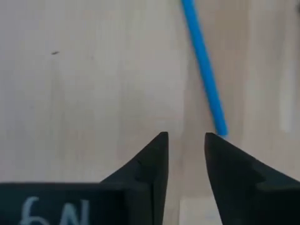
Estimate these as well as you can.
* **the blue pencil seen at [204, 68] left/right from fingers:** 1.9 centimetres right
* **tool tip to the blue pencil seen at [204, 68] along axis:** 5.8 centimetres
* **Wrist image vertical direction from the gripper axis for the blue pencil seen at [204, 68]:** Up
